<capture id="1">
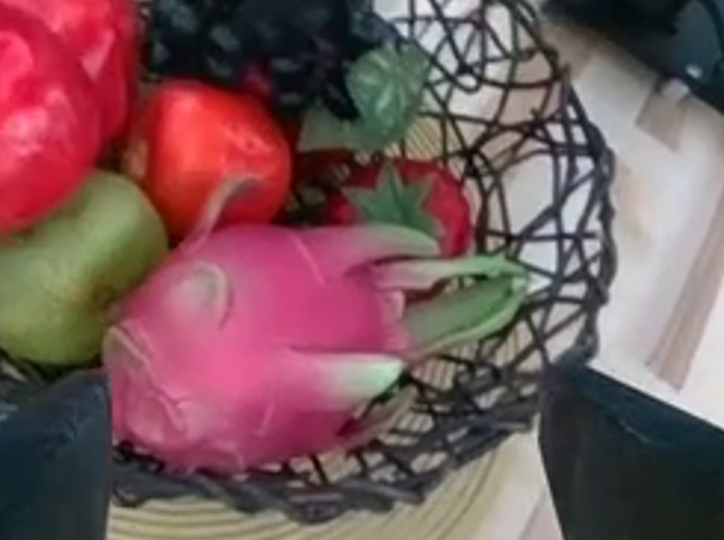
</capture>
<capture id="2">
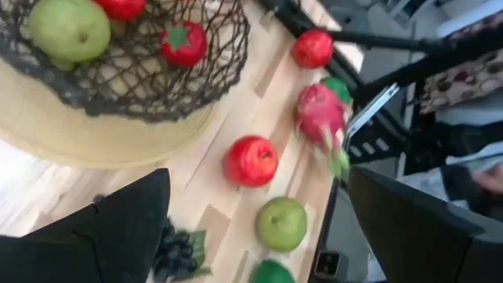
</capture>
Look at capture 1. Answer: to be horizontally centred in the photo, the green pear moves right.
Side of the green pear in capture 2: left.
